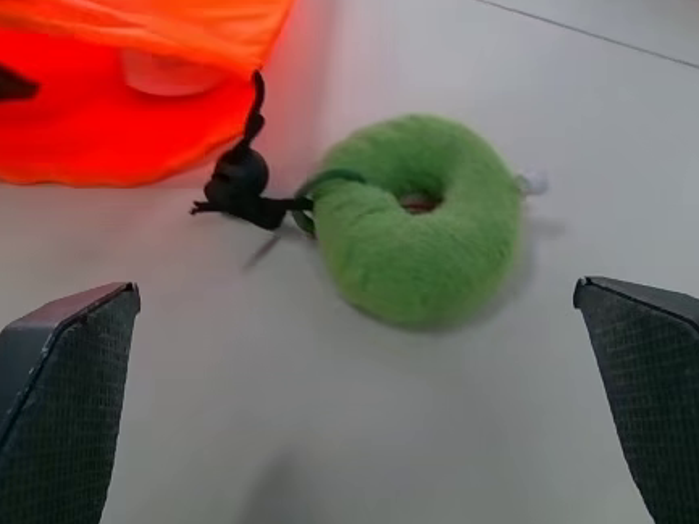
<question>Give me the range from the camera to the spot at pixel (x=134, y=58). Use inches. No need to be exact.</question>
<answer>about 9 in</answer>
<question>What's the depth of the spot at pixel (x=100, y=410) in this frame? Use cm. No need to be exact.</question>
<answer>about 8 cm</answer>
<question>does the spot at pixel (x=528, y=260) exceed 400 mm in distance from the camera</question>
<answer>no</answer>
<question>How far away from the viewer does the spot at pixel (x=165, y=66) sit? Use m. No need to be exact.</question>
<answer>about 0.23 m</answer>
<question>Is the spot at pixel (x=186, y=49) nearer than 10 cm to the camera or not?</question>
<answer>no</answer>
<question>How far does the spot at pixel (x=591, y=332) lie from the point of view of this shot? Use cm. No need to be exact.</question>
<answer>about 10 cm</answer>
